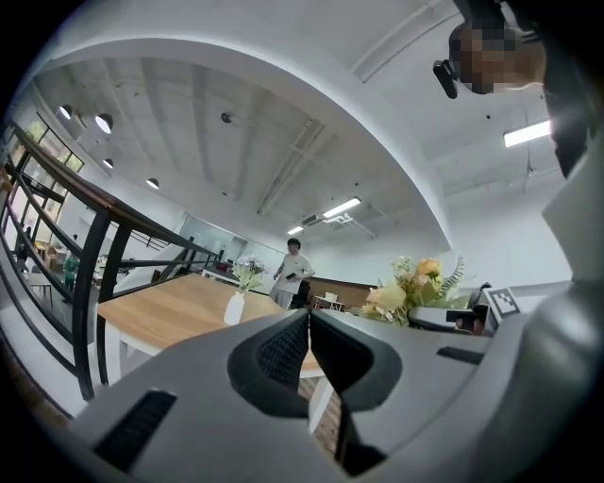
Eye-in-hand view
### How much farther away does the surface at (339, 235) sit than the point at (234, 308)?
15.5 feet.

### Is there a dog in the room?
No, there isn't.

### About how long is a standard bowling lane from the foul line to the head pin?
It is about 18 metres, or 60 feet, long.

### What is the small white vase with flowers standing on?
A wooden-topped table.

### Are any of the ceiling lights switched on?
Yes, they are.

